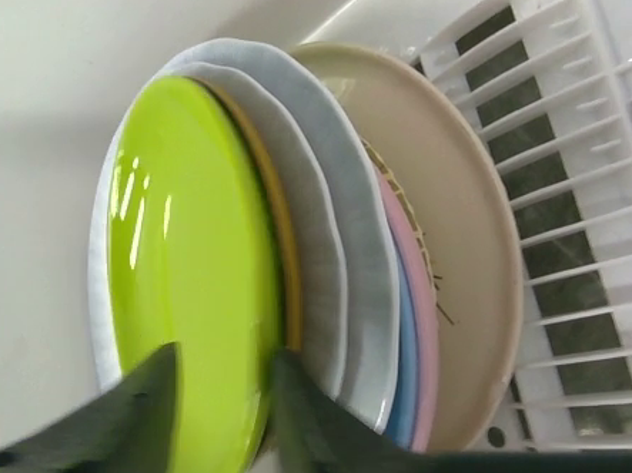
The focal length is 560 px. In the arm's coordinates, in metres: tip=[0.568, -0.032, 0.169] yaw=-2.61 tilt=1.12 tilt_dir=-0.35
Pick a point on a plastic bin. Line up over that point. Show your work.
Plastic bin: at (557, 49)
Spot straight below the gripper: (249, 354)
Offset right in the picture ≈ 0.031 m
Offset up in the picture ≈ 0.093 m
Picture right, in the arm's axes = (cos(yaw), sin(yaw)) = (cos(-2.61), sin(-2.61)) = (-0.862, -0.507)
Picture up, in the arm's axes = (-sin(yaw), cos(yaw)) = (0.507, -0.862)
Move = offset right * picture right + offset up * picture up = 0.031 * (-0.862, -0.507) + 0.093 * (0.507, -0.862) = (0.020, -0.096) m
New position = tip + move = (0.568, -0.032) + (0.020, -0.096) = (0.588, -0.128) m
Distance to move = sqrt(0.020^2 + (-0.096)^2) = 0.098 m
Lined up before the move (within 0.02 m)? 0.098 >= 0.02, so no
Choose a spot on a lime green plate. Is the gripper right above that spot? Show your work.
Lime green plate: at (193, 255)
Spot straight below the gripper: (249, 354)
Offset right in the picture ≈ -0.032 m
Offset up in the picture ≈ 0.026 m
Picture right, in the arm's axes = (cos(yaw), sin(yaw)) = (cos(-2.61), sin(-2.61)) = (-0.862, -0.507)
Picture up, in the arm's axes = (-sin(yaw), cos(yaw)) = (0.507, -0.862)
Move = offset right * picture right + offset up * picture up = -0.032 * (-0.862, -0.507) + 0.026 * (0.507, -0.862) = (0.041, -0.006) m
New position = tip + move = (0.568, -0.032) + (0.041, -0.006) = (0.609, -0.038) m
Distance to move = sqrt(0.041^2 + (-0.006)^2) = 0.041 m
Lined up (within 0.02 m)? 0.041 >= 0.02, so no
